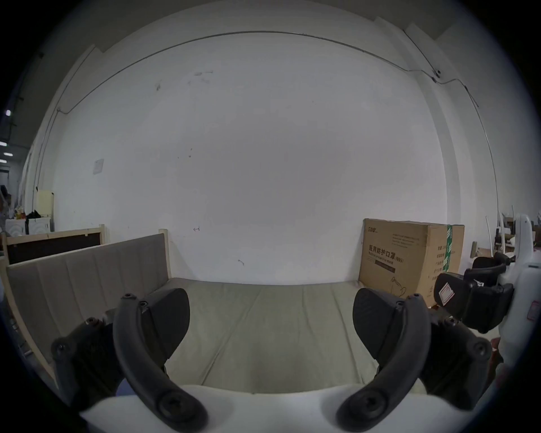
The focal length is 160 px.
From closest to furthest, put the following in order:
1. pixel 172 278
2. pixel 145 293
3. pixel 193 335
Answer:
pixel 193 335, pixel 145 293, pixel 172 278

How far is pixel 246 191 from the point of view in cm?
108.6

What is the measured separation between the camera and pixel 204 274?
108.8 cm

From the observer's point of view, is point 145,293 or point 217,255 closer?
point 145,293

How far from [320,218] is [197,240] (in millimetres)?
900

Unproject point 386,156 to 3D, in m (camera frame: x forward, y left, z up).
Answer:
(1.090, -1.006, 0.533)

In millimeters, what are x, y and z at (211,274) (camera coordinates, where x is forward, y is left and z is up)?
(1090, 441, -421)

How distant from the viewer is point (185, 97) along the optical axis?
1036 mm

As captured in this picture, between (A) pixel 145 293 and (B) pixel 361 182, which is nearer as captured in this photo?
(A) pixel 145 293

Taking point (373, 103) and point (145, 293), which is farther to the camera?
point (373, 103)

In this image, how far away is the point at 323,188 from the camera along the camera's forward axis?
109.8 cm

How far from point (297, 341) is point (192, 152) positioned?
1330mm

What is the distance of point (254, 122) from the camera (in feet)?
3.516

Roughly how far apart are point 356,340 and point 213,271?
99.8 centimetres

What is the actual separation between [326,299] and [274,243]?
508mm

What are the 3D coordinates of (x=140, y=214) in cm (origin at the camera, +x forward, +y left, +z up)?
(104.8, 108.7, 2.2)

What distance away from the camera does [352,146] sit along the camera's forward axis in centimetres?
108.9

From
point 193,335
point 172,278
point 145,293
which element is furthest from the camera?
point 172,278

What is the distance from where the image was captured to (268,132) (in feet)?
3.533

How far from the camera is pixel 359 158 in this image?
1093 mm

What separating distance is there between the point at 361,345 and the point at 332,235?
0.780m

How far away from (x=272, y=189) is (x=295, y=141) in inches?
15.70

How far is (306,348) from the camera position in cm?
47.5
